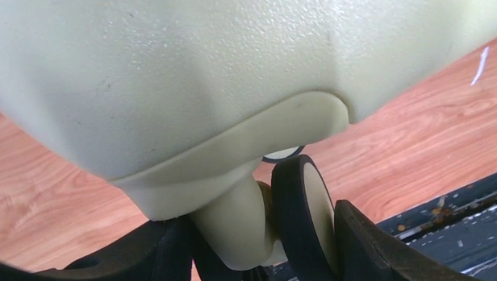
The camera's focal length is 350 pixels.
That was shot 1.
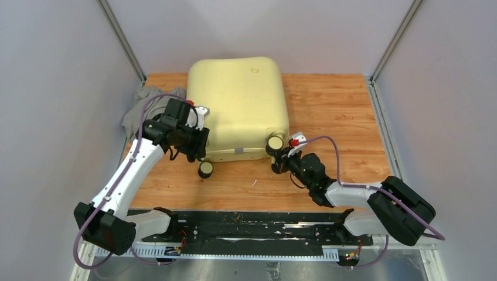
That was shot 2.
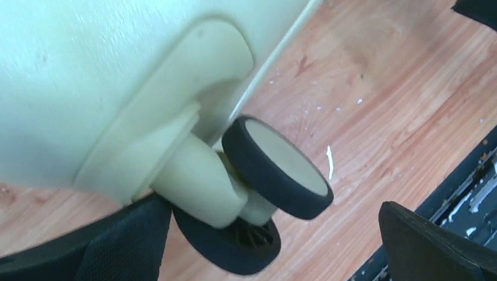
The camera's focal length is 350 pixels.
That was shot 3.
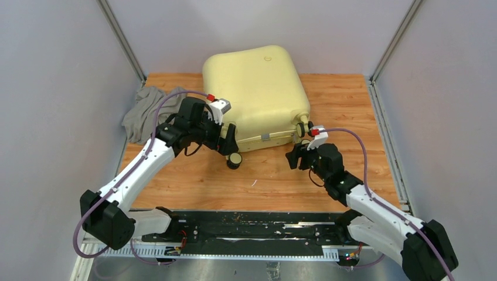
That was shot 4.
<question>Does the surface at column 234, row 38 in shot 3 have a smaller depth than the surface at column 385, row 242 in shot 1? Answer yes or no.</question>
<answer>No</answer>
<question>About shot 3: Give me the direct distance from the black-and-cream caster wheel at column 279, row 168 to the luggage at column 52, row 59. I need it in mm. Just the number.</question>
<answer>74</answer>
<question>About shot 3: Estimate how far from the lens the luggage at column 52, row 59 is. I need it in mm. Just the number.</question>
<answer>92</answer>
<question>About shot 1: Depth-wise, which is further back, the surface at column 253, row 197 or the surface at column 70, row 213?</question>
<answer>surface at column 70, row 213</answer>
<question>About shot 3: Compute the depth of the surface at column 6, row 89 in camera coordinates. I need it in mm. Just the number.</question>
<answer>90</answer>
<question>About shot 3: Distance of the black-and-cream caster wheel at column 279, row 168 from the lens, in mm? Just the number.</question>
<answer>125</answer>
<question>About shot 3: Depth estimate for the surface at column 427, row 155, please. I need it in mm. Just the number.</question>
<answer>373</answer>
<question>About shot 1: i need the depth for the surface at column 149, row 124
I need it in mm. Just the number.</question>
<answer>95</answer>
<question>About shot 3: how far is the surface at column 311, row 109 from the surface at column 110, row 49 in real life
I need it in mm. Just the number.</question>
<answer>268</answer>
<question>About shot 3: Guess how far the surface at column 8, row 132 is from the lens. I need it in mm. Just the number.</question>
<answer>95</answer>
